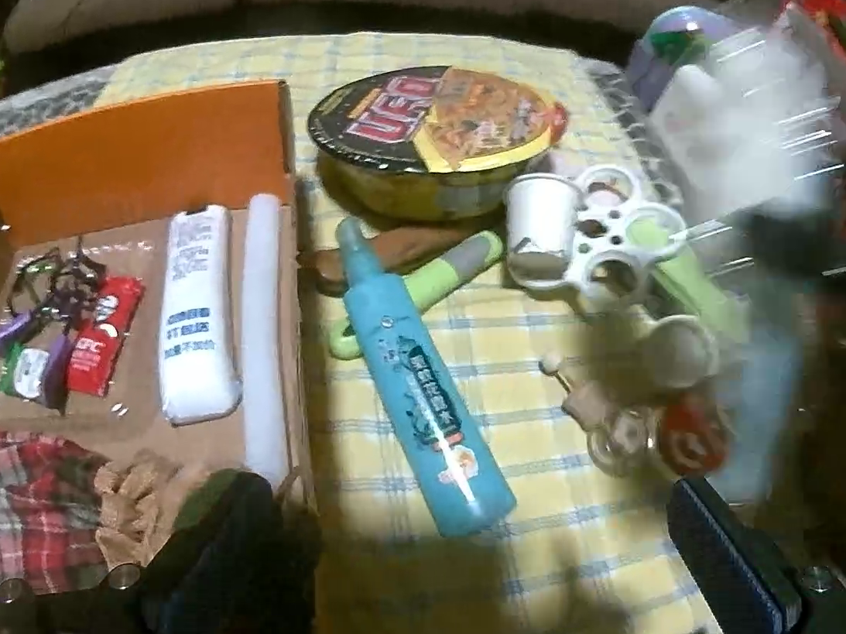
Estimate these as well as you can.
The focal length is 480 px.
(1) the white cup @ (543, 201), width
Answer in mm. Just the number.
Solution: 39
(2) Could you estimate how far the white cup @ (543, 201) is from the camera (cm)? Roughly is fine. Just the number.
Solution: 26
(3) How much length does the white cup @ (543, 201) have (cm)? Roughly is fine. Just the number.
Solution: 6
